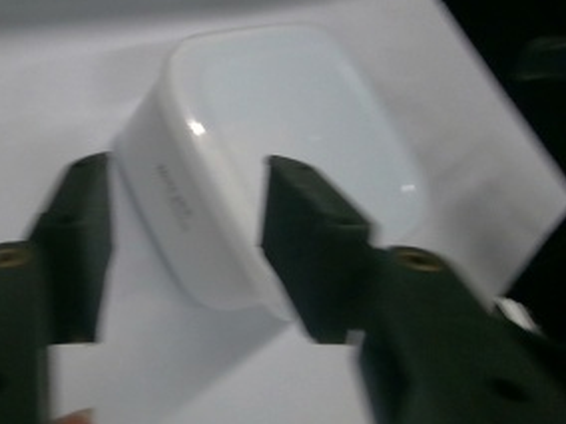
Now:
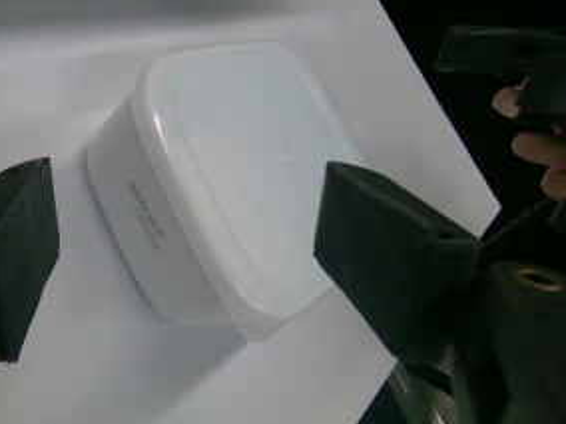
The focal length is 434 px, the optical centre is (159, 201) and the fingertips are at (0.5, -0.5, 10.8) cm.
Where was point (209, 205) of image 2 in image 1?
[236, 186]
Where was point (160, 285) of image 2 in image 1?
[192, 268]
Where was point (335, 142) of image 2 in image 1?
[370, 121]
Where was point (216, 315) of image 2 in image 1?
[245, 297]
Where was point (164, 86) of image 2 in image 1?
[189, 73]
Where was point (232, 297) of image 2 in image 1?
[261, 277]
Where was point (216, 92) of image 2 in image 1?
[243, 77]
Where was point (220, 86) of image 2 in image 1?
[247, 71]
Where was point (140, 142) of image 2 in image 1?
[167, 130]
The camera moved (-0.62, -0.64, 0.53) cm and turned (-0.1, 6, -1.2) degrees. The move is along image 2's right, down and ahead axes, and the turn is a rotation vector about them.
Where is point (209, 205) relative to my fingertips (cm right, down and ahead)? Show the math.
Same point in image 1: (236, 186)
Lens distortion: small
With the camera's turn undone = (236, 186) rotated by (0.1, -6, 1.2) degrees = (190, 187)
Disparity in x = 190 - 209 = -19 px
Pixels from centre = 190 - 159 = 31 px
Depth = (focal length × move right - pixels from centre × move ahead) / disparity = (434 × (-0.62) - 31 × 0.53) / (-19) = (-269.08 - 16.43) / (-19) = -285.51 / (-19) = 15.0 cm
Right of the camera = (x - centre x) × depth / focal length = (209 - 159) × 15.0 / 434 = 1.7 cm
Down from the camera = (y - centre y) × depth / focal length = (205 - 201) × 15.0 / 434 = 0.1 cm
From the fingertips = (right, down, depth) - fingertips = (1.7, 0.1, 15.0) - (0.5, -0.5, 10.8) = (1.2, 0.6, 4.2) cm
Between the fingers? no
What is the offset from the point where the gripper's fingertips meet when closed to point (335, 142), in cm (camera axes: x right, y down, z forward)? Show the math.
Same point in image 1: (370, 121)
Lens distortion: small
With the camera's turn undone = (370, 121) rotated by (0.1, -6, 1.2) degrees = (318, 128)
Disparity in x = 318 - 335 = -17 px
Pixels from centre = 318 - 159 = 159 px
Depth = (focal length × move right - pixels from centre × move ahead) / disparity = (434 × (-0.62) - 159 × 0.53) / (-17) = (-269.08 - 84.27) / (-17) = -353.35 / (-17) = 20.8 cm
Right of the camera = (x - centre x) × depth / focal length = (335 - 159) × 20.8 / 434 = 8.4 cm
Down from the camera = (y - centre y) × depth / focal length = (142 - 201) × 20.8 / 434 = -2.8 cm
From the fingertips = (right, down, depth) - fingertips = (8.4, -2.8, 20.8) - (0.5, -0.5, 10.8) = (7.9, -2.3, 10.0) cm
Between the fingers? no
